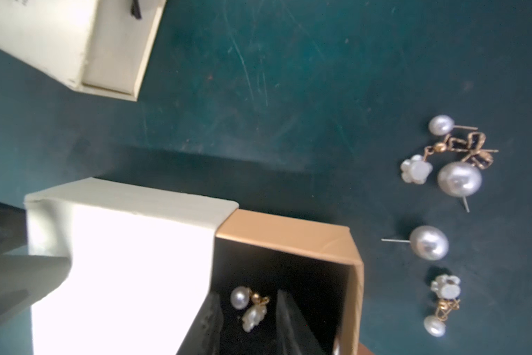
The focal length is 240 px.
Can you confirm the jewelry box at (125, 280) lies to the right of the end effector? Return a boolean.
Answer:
False
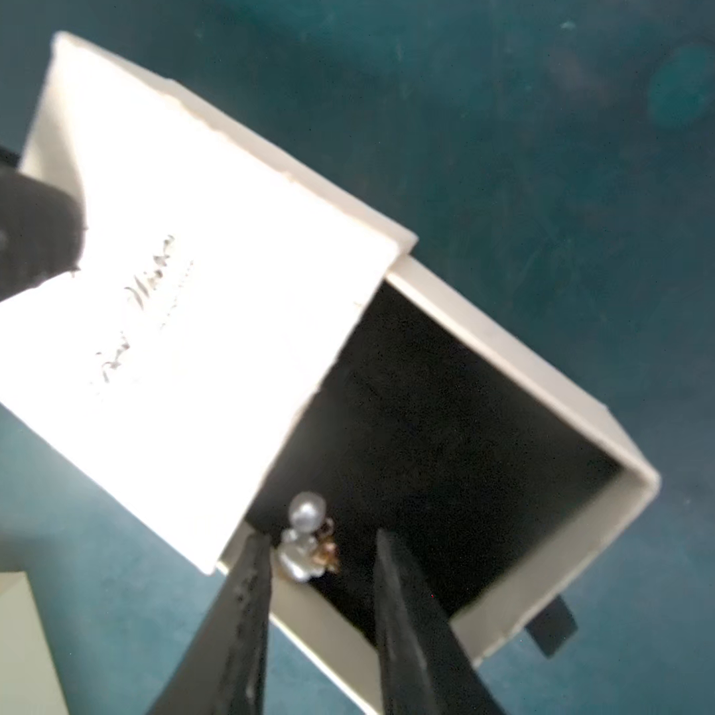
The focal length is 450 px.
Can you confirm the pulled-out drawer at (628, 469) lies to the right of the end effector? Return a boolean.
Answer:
True
